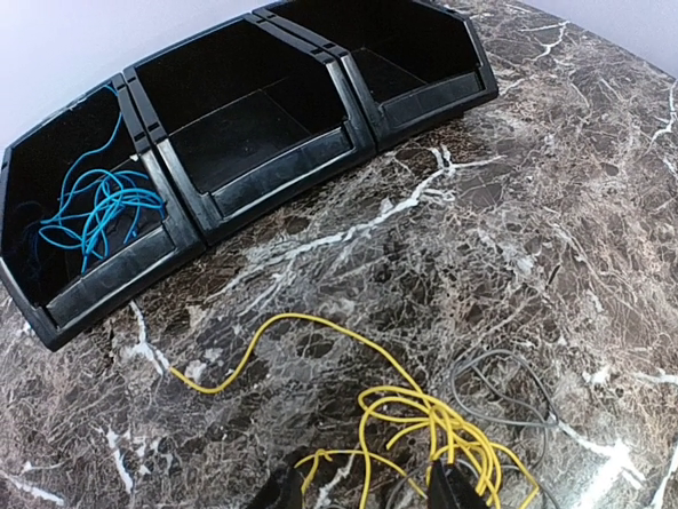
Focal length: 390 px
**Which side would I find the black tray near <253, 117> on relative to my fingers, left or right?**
Left.

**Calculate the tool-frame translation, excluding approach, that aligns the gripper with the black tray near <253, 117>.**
9.3 cm to the left, 8.5 cm up.

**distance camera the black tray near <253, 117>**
31.2 cm.

